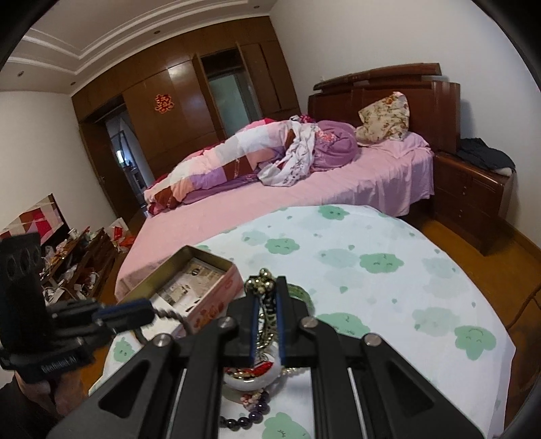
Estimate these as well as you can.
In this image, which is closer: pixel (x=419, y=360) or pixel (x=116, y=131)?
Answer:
pixel (x=419, y=360)
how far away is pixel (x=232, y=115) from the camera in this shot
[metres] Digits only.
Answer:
3.47
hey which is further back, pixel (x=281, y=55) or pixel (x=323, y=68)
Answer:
pixel (x=281, y=55)
